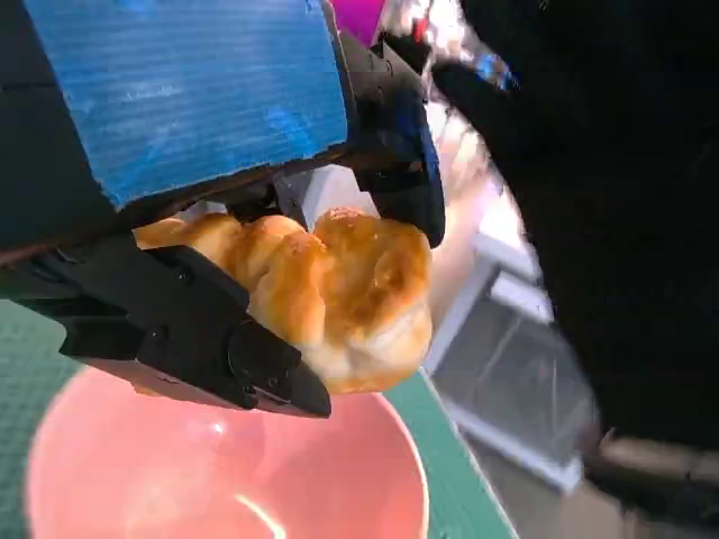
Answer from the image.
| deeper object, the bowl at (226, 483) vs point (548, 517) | point (548, 517) |
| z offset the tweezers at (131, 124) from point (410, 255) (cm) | not found |
